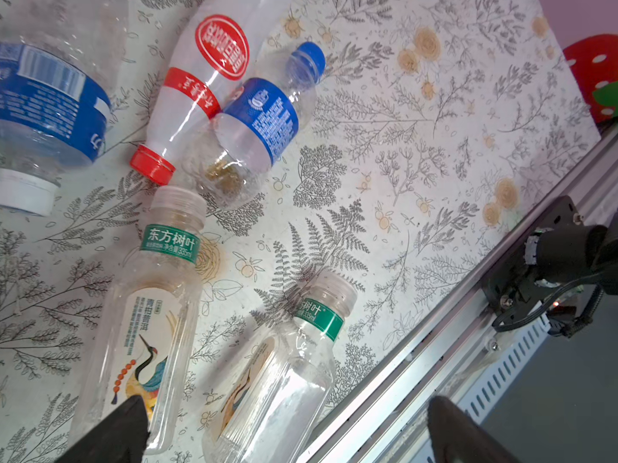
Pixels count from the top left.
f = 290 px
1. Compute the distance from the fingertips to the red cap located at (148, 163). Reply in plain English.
Roughly 7.7 inches.
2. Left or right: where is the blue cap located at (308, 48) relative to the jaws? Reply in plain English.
I'm going with right.
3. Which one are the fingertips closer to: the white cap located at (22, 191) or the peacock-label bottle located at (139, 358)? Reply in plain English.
Pretty sure it's the peacock-label bottle.
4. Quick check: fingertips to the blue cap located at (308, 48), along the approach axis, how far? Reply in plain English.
9.4 inches ahead.
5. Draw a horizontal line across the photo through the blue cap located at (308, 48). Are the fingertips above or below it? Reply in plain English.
In the photo, the fingertips are below the blue cap located at (308, 48).
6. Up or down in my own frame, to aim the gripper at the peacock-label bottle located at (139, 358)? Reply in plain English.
For pointing at the peacock-label bottle located at (139, 358), the required vertical shift in the gripper's frame is down.
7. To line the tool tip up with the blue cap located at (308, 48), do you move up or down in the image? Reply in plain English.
It has to go up to point at the blue cap located at (308, 48).
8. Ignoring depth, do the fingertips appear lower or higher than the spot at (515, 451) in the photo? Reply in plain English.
The fingertips are higher in the photo.
